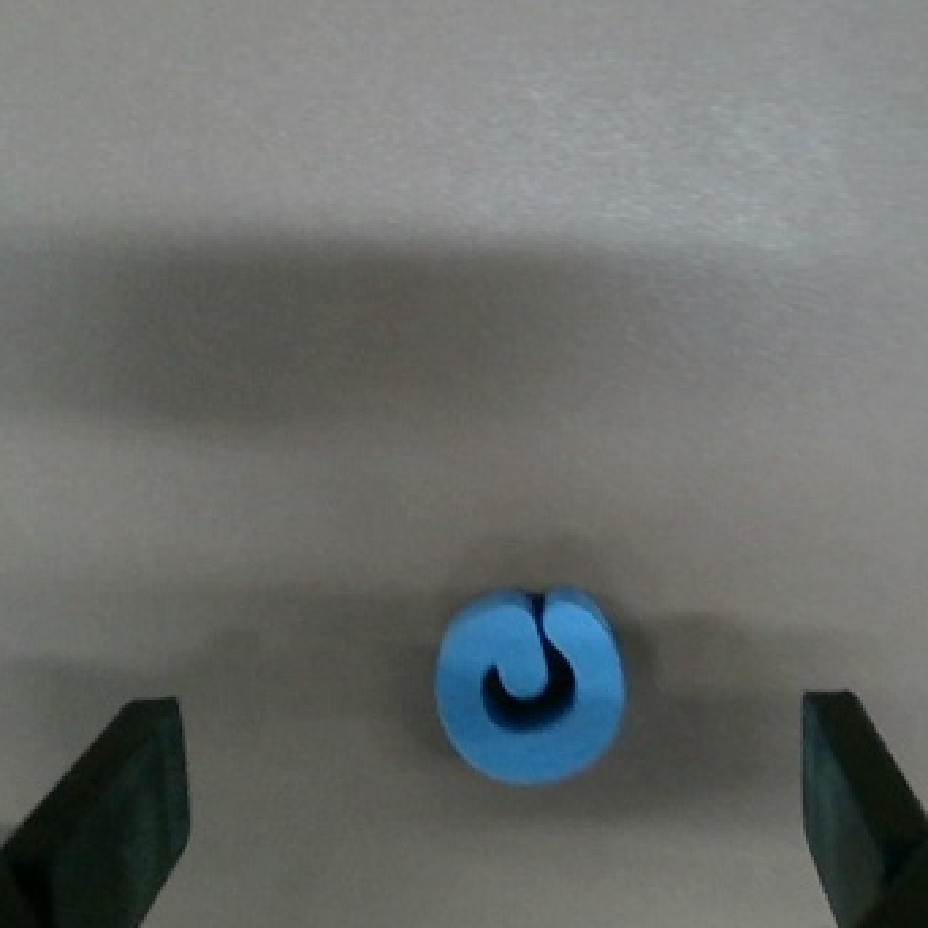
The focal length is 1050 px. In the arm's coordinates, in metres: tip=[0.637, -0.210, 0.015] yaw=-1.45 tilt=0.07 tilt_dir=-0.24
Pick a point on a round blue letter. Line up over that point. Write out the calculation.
Round blue letter: pixel (530, 687)
Spot straight below the gripper: (498, 684)
Gap right in the picture ≈ 0.005 m
Gap up in the picture ≈ -0.001 m
Picture right, in the arm's axes = (cos(yaw), sin(yaw)) = (cos(-1.45), sin(-1.45)) = (0.121, -0.993)
Picture up, in the arm's axes = (-sin(yaw), cos(yaw)) = (0.993, 0.121)
Move = gap right × picture right + gap up × picture up = 0.005 × (0.121, -0.993) + (-0.001) × (0.993, 0.121) = (0.000, -0.005) m
Goal = tip + move = (0.637, -0.210) + (0.000, -0.005) = (0.637, -0.215) m
Distance to move = √(0.000² + (-0.005)²) = 0.005 m
Lined up before moving (within 0.02 m)? 0.005 < 0.02, so yes
